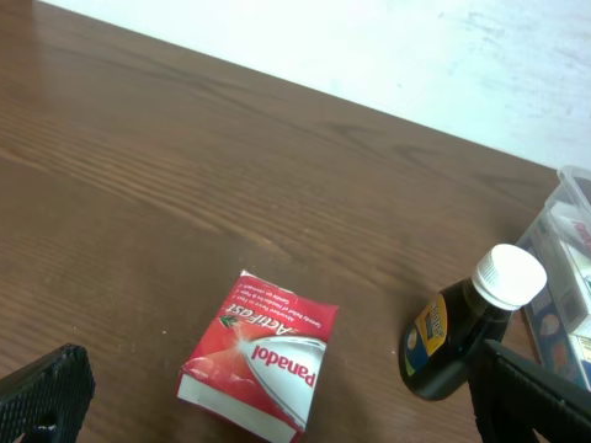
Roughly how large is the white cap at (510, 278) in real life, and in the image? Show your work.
Actual size ≈ 3.1 cm
Edge pixels: (486, 254), (531, 299)
Size in the image = √((531 - 486)² + (299 - 254)²) = 64 px
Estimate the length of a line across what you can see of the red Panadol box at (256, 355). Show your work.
Actual size ≈ 6.7 cm
Edge pixels: (204, 336), (317, 379)
Size in the image = √((317 - 204)² + (379 - 336)²) = 121 px
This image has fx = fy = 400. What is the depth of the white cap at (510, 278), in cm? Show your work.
Distance = focal length × actual size / size in the image = 400 × 3.1 / 64 = 19.4 cm
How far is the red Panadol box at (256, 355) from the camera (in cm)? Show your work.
Distance = focal length × actual size / size in the image = 400 × 6.7 / 121 = 22.1 cm
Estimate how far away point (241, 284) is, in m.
0.257
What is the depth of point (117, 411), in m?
0.218
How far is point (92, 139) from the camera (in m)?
0.394
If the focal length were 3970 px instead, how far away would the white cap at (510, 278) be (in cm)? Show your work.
Distance = focal length × actual size / size in the image = 3970 × 3.1 / 64 = 192.3 cm
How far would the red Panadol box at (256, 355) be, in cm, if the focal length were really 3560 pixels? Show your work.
Distance = focal length × actual size / size in the image = 3560 × 6.7 / 121 = 197.1 cm
